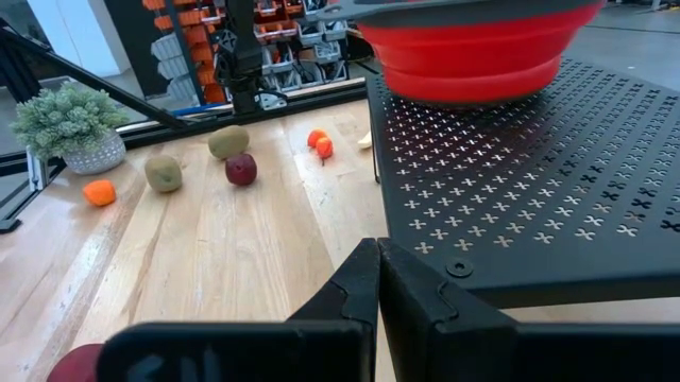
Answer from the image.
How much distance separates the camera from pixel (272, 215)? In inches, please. 16.6 inches.
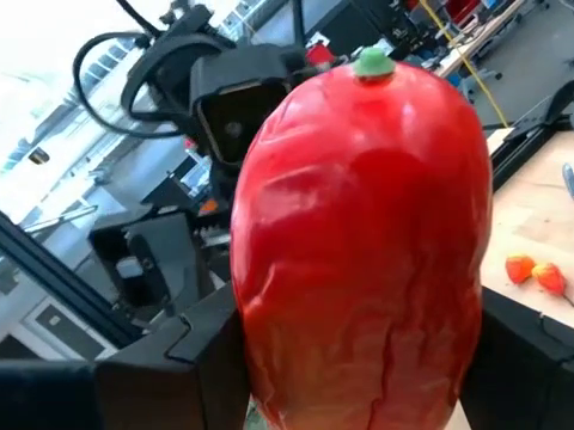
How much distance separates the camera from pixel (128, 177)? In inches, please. 174.3 inches.
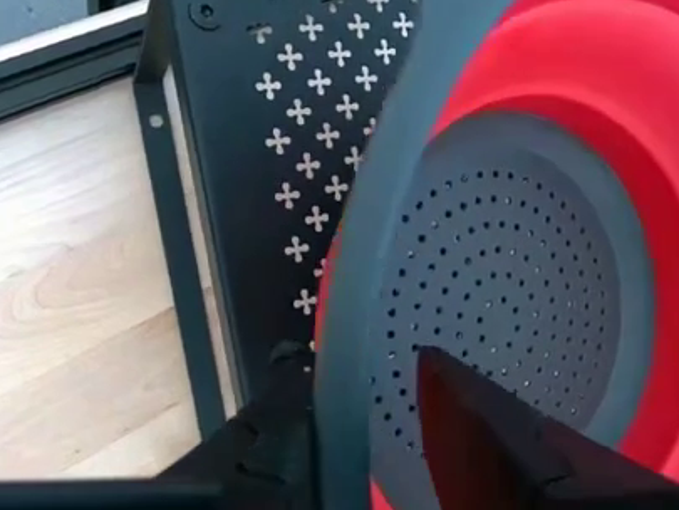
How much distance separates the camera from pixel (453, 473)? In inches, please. 3.3 inches.
